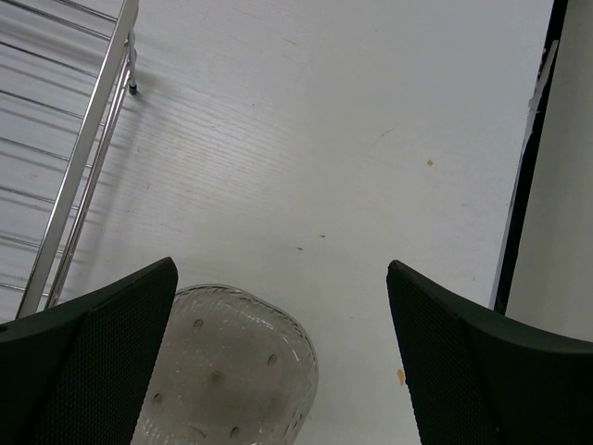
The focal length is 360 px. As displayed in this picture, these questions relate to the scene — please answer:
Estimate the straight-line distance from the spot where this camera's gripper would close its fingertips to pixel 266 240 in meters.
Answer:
0.147

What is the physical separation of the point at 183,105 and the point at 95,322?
23.2 cm

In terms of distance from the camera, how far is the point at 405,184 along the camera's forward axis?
0.324 meters

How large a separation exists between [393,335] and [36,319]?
0.285 m

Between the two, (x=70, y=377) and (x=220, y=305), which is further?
(x=220, y=305)

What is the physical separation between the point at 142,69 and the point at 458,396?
0.975 feet

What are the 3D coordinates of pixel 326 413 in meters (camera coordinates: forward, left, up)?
(0.303, -0.025, -0.155)

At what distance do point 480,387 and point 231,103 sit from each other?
0.271 metres

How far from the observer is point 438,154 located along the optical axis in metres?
0.333

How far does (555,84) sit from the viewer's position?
1.226 ft

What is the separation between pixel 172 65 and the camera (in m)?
0.282

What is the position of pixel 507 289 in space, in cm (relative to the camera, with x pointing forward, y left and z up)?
(36.9, -21.6, -6.3)

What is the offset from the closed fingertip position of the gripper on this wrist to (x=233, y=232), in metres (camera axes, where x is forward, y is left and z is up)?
(0.140, 0.044, 0.013)

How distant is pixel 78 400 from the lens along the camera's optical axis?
82 mm

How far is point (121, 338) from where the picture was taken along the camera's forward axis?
102 millimetres

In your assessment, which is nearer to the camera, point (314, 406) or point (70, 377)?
point (70, 377)

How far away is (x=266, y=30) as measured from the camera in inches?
11.80

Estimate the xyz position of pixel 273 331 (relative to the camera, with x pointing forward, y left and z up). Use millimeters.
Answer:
(290, 18, -83)

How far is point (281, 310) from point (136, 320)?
0.181 m

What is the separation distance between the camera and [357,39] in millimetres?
317

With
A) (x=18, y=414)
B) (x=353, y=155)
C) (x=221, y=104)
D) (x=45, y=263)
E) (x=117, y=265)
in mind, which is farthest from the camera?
(x=353, y=155)

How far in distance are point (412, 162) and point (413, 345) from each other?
0.792ft

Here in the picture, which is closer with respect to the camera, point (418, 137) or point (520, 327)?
point (520, 327)

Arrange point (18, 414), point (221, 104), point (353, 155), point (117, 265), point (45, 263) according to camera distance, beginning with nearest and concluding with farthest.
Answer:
point (18, 414), point (45, 263), point (117, 265), point (221, 104), point (353, 155)

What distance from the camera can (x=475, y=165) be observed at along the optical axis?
1.119ft

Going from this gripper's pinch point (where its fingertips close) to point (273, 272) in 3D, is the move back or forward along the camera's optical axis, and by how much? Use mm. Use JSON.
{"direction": "forward", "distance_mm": 146}

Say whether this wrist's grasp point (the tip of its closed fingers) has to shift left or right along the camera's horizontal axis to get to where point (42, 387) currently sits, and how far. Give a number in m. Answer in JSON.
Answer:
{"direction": "left", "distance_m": 0.044}
